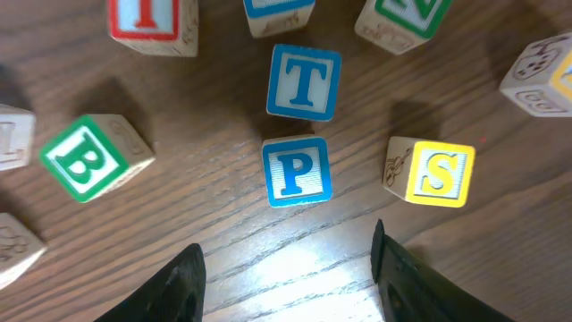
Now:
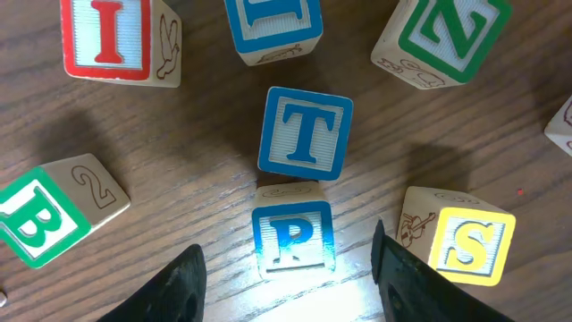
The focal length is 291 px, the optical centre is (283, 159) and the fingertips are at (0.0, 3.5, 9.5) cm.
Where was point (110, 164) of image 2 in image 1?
[137, 124]
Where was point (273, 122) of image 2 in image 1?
[278, 73]
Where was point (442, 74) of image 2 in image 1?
[410, 33]
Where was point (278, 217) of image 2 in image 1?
[284, 152]
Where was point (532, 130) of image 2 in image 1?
[489, 87]
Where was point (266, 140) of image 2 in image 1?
[273, 88]
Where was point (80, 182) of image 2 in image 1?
[117, 133]
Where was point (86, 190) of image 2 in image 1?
[122, 139]
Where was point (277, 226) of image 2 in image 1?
[283, 160]
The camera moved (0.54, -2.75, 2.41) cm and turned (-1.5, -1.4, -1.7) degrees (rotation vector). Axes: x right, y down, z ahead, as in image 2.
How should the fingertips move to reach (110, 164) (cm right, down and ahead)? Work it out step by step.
Same point in image 1: (137, 124)
Lens distortion: small
With the camera's turn undone = (137, 124) rotated by (1.5, 1.4, 1.7) degrees = (146, 113)
Shift in y = 113 - 164 = -51 px
Pixels from centre = 113 - 159 = -46 px
Depth = (focal length × move down - pixels from centre × move ahead) / shift = (291 × (-2.75) - (-46) × 2.41) / (-51) = (-800.25 - (-110.86)) / (-51) = -689.39 / (-51) = 13.5 cm
Right of the camera = (x - centre x) × depth / focal length = (110 - 283) × 13.5 / 291 = -8.0 cm
Down from the camera = (y - centre y) × depth / focal length = (164 - 159) × 13.5 / 291 = 0.2 cm
Offset = (right, down, depth) - fingertips = (-8.0, 0.2, 13.5) - (0.0, 3.5, 9.5) = (-8.0, -3.3, 4.0) cm
Would closing now pinch that exact spot? no
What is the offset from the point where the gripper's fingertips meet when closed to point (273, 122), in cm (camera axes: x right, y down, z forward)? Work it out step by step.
Same point in image 1: (278, 73)
Lens distortion: small
With the camera's turn undone = (278, 73) rotated by (1.5, 1.4, 1.7) degrees = (288, 65)
Shift in y = 65 - 122 = -57 px
Pixels from centre = 65 - 159 = -94 px
Depth = (focal length × move down - pixels from centre × move ahead) / shift = (291 × (-2.75) - (-94) × 2.41) / (-57) = (-800.25 - (-226.54)) / (-57) = -573.71 / (-57) = 10.1 cm
Right of the camera = (x - centre x) × depth / focal length = (273 - 283) × 10.1 / 291 = -0.3 cm
Down from the camera = (y - centre y) × depth / focal length = (122 - 159) × 10.1 / 291 = -1.3 cm
Offset = (right, down, depth) - fingertips = (-0.3, -1.3, 10.1) - (0.0, 3.5, 9.5) = (-0.3, -4.8, 0.6) cm
Would closing now pinch that exact spot? no
